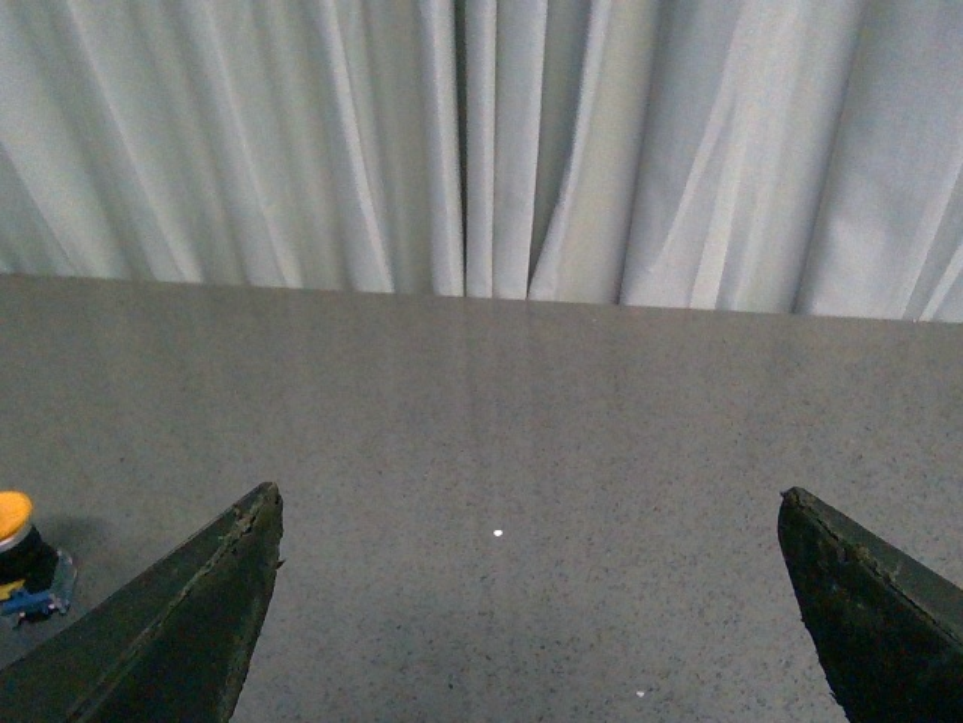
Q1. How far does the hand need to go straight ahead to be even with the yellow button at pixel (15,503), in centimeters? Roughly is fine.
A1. Approx. 17 cm.

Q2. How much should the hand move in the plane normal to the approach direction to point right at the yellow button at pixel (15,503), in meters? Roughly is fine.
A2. Move the gripper 0.27 m to the left and 0.16 m down.

